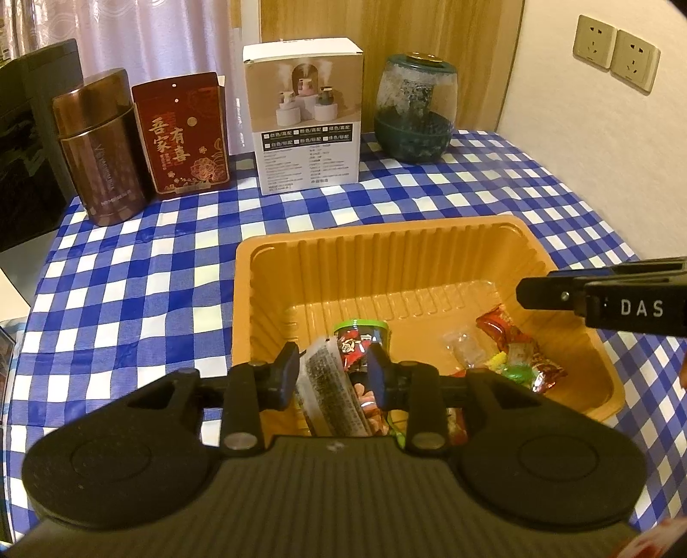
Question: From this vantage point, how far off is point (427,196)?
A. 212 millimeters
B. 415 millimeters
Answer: B.

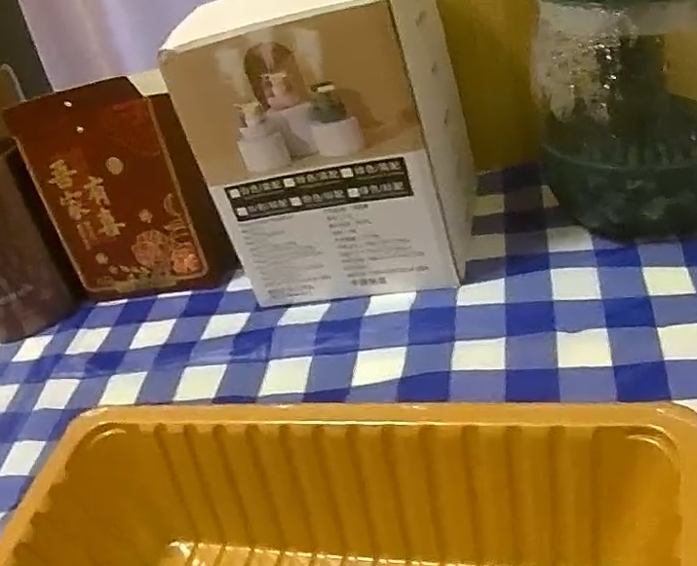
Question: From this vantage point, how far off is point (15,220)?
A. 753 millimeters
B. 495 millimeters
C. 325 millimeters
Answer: B.

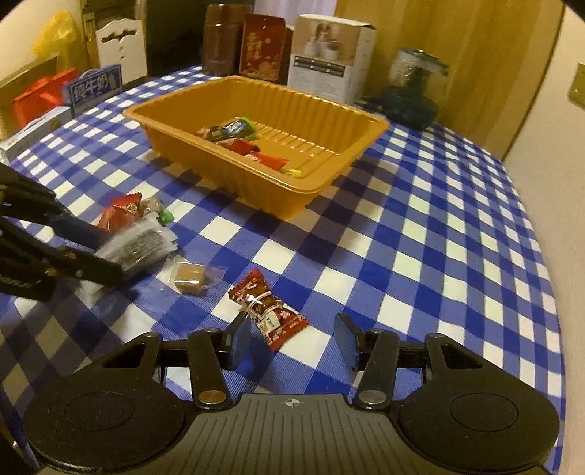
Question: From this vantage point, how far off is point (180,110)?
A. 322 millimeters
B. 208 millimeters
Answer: A.

